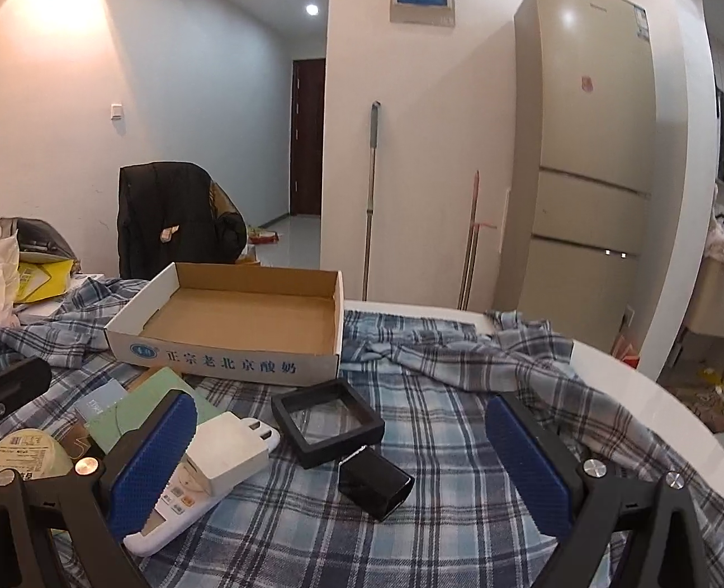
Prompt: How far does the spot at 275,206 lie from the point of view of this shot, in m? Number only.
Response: 4.073

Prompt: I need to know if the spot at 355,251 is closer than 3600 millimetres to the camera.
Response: Yes.

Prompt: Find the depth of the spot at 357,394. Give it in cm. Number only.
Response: 27.7

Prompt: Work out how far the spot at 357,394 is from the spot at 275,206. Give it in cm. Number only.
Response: 410.9

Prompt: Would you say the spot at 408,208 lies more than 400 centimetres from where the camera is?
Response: No.

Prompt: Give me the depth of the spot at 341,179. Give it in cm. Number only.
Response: 165.2

